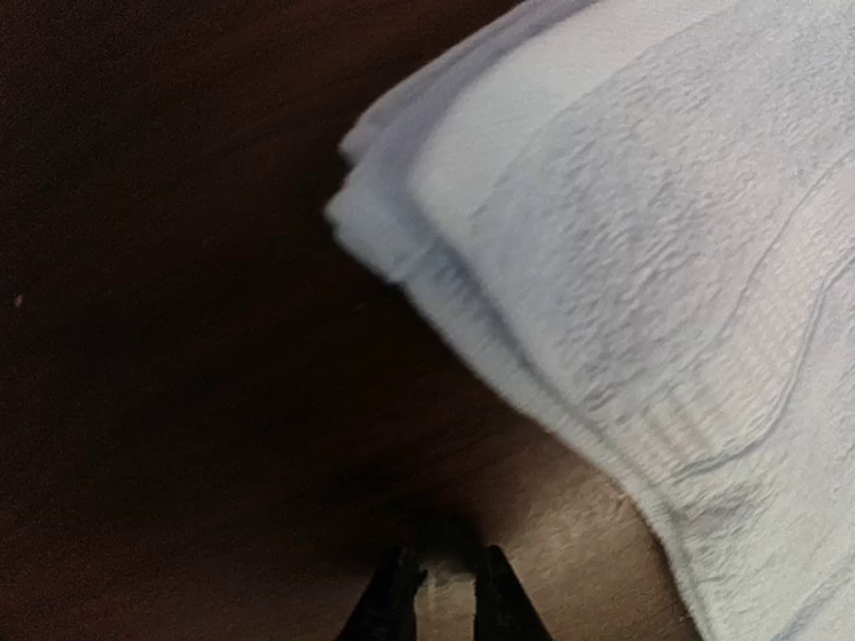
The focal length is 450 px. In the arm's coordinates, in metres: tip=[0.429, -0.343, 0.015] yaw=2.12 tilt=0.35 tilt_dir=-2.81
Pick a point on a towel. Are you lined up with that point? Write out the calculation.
Towel: pixel (607, 192)
Going straight down, the gripper lands at: (442, 563)
Error right in the picture ~ 0.033 m
Error up in the picture ~ 0.083 m
Picture right, in the arm's axes = (cos(yaw), sin(yaw)) = (cos(2.12), sin(2.12)) = (-0.522, 0.853)
Picture up, in the arm's axes = (-sin(yaw), cos(yaw)) = (-0.853, -0.522)
Move = error right * picture right + error up * picture up = 0.033 * (-0.522, 0.853) + 0.083 * (-0.853, -0.522) = (-0.088, -0.015) m
Goal = tip + move = (0.429, -0.343) + (-0.088, -0.015) = (0.341, -0.358) m
Distance to move = sqrt((-0.088)**2 + (-0.015)**2) = 0.089 m
Lined up (within 0.02 m)? 0.089 >= 0.02, so no
